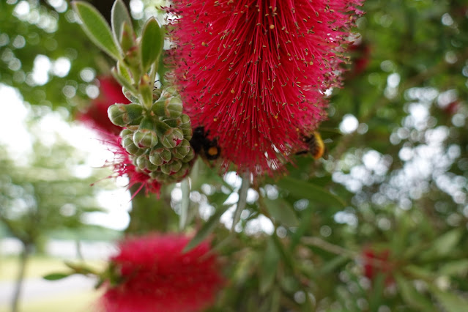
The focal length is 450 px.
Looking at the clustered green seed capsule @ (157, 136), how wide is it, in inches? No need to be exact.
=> 1 inch
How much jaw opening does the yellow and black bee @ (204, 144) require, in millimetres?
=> 12 millimetres
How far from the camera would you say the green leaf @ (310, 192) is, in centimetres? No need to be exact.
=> 27 centimetres
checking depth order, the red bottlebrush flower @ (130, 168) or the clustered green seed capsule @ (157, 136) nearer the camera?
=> The clustered green seed capsule
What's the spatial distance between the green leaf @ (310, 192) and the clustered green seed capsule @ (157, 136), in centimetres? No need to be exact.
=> 11 centimetres
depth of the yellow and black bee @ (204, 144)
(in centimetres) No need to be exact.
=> 23 centimetres
